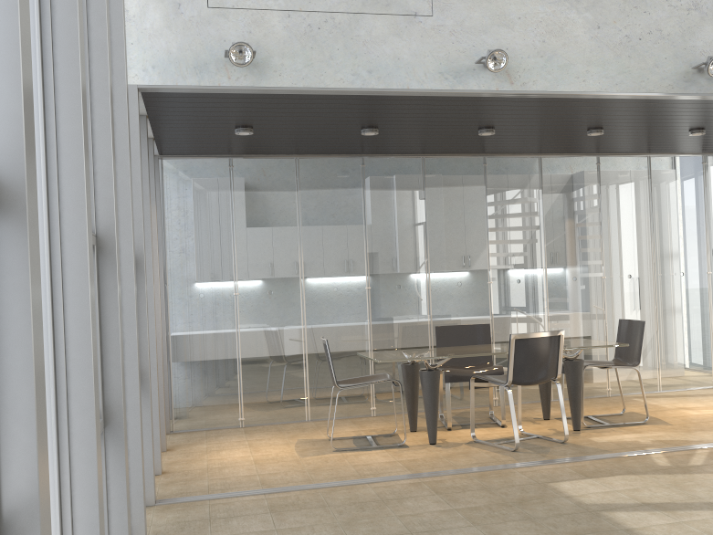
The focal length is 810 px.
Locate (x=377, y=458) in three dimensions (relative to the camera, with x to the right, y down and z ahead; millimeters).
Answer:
(164, 1487, 6269)

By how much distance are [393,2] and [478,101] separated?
99 centimetres

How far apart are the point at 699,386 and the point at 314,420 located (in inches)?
174

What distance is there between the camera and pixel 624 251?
891cm

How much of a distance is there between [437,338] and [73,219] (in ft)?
18.5

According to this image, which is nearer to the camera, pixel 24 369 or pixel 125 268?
pixel 24 369

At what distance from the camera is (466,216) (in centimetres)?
857

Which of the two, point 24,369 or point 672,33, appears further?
point 672,33

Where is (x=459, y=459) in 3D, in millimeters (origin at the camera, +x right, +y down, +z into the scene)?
(782, 1456, 6076)

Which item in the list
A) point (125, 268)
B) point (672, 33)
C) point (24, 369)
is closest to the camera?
point (24, 369)

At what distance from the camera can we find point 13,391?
166 cm

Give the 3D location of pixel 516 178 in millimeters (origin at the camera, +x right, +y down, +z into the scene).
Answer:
(1730, -963, 8700)

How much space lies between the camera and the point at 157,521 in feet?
15.9

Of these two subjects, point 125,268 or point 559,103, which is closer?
point 125,268

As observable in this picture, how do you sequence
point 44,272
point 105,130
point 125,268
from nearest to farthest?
1. point 44,272
2. point 105,130
3. point 125,268

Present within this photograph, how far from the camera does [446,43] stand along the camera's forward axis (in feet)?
18.7

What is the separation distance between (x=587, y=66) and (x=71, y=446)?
469cm

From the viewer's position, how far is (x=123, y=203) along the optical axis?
437cm

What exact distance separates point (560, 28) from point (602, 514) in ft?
11.3

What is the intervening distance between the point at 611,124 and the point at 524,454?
121 inches

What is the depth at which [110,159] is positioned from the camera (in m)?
3.48

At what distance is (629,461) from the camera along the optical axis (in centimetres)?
571

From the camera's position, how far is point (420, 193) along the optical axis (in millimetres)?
8515
